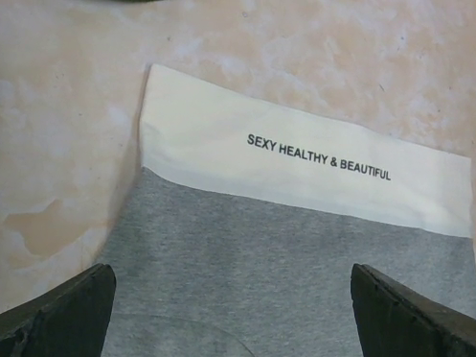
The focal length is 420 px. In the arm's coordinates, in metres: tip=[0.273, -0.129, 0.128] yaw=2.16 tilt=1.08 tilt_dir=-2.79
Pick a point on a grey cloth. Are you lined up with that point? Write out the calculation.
Grey cloth: pixel (234, 350)
Where the gripper would land if it went straight down: (155, 280)
Offset right in the image: about 0.053 m
Offset up in the image: about -0.044 m
Image right, in the arm's axes = (cos(yaw), sin(yaw)) = (cos(2.16), sin(2.16)) = (-0.556, 0.831)
Image up, in the arm's axes = (-sin(yaw), cos(yaw)) = (-0.831, -0.556)
Move = offset right * image right + offset up * image up = 0.053 * (-0.556, 0.831) + (-0.044) * (-0.831, -0.556) = (0.007, 0.069) m
Target = tip + move = (0.273, -0.129) + (0.007, 0.069) = (0.280, -0.060) m
Distance to move = sqrt(0.007^2 + 0.069^2) = 0.069 m
Lined up (within 0.02 m)? 0.069 >= 0.02, so no
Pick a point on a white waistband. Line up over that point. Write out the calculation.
White waistband: pixel (228, 143)
Where the gripper would land if it went straight down: (155, 280)
Offset right in the image: about 0.046 m
Offset up in the image: about 0.092 m
Image right, in the arm's axes = (cos(yaw), sin(yaw)) = (cos(2.16), sin(2.16)) = (-0.556, 0.831)
Image up, in the arm's axes = (-sin(yaw), cos(yaw)) = (-0.831, -0.556)
Move = offset right * image right + offset up * image up = 0.046 * (-0.556, 0.831) + 0.092 * (-0.831, -0.556) = (-0.102, -0.013) m
Target = tip + move = (0.273, -0.129) + (-0.102, -0.013) = (0.171, -0.142) m
Distance to move = sqrt((-0.102)^2 + (-0.013)^2) = 0.103 m
Already lined up (within 0.02 m)? 0.103 >= 0.02, so no
